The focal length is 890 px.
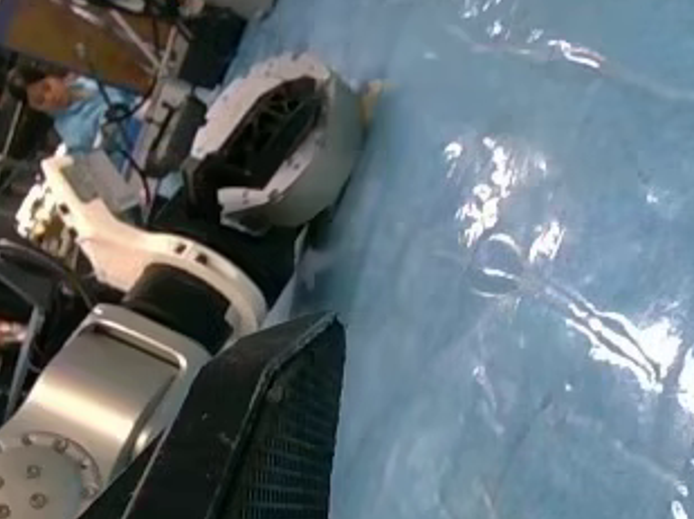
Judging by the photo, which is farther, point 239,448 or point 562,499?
point 562,499

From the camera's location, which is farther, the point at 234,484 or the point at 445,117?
the point at 445,117

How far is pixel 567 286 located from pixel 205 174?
0.245 m

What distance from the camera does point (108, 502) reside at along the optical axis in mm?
73

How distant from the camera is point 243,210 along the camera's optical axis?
417 mm

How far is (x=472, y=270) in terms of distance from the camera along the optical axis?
27.3cm

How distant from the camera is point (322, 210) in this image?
418 mm

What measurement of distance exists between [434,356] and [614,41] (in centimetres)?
10.9

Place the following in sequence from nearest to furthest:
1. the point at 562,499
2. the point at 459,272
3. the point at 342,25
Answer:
the point at 562,499 → the point at 459,272 → the point at 342,25

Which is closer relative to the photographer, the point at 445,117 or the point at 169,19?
the point at 445,117

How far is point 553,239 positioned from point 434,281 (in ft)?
0.223

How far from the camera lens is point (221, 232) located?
422 mm

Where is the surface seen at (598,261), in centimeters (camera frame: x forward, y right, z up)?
(21.1, 6.1, -0.1)

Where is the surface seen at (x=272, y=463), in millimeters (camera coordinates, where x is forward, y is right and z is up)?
(76, -6, -17)

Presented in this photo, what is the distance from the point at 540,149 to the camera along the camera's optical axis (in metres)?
0.256

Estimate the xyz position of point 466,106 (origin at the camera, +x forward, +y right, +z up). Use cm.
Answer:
(31.8, 4.3, 5.5)

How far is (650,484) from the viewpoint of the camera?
170 millimetres

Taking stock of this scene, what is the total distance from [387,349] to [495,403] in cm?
8.3

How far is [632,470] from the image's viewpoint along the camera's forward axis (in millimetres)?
176

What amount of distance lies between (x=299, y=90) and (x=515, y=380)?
0.756 ft

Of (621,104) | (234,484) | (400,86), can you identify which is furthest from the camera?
(400,86)

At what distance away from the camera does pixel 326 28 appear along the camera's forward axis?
22.16 inches
